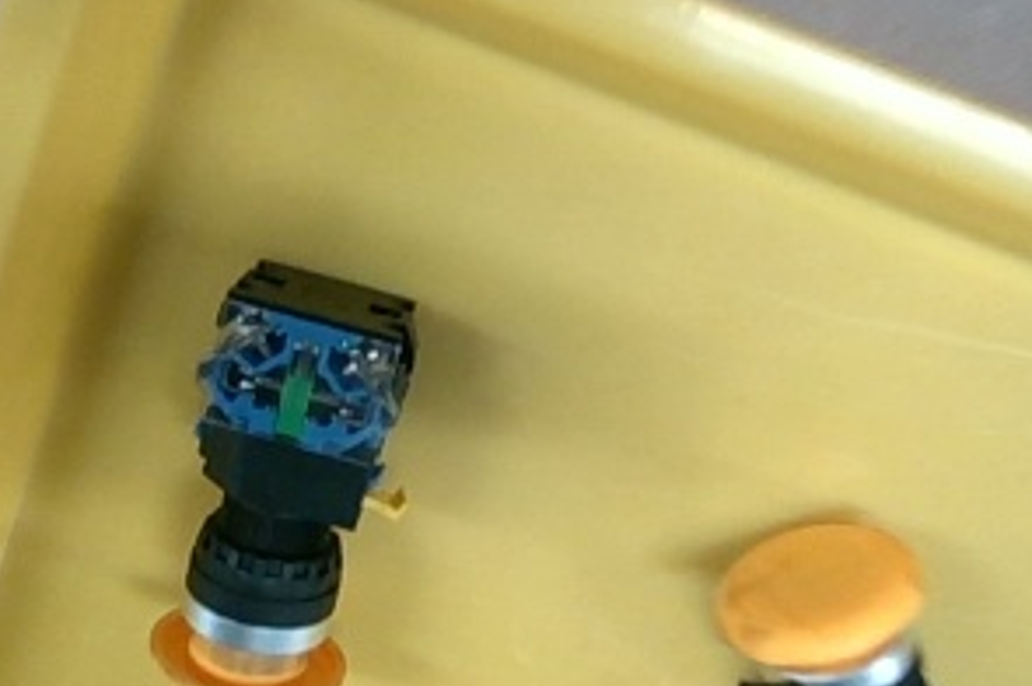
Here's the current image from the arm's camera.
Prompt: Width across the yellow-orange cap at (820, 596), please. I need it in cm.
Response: 3.6 cm

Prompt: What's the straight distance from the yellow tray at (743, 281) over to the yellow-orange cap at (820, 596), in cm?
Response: 5.9 cm

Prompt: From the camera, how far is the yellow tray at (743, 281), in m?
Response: 0.259 m

